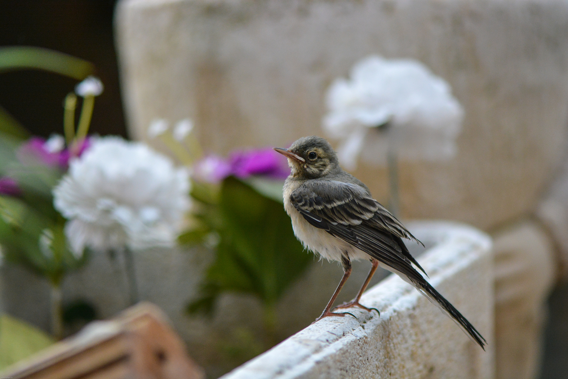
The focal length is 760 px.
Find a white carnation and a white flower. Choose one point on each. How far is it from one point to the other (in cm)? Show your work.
White carnation: pixel (121, 197), depth ≈ 49.7 cm
White flower: pixel (394, 110), depth ≈ 52.0 cm
Difference in the image plane ≈ 19.1 cm
Depth difference = 52.0 - 49.7 = 2.3 cm
Straight-line distance = √(difference in the image plane² + depth difference²) = √(19.1² + 2.3²) = 19.2 cm
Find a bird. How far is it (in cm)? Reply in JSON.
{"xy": [350, 226], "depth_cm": 37.7}
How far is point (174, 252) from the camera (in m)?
0.61
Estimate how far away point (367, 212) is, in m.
0.38
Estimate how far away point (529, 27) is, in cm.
73.2
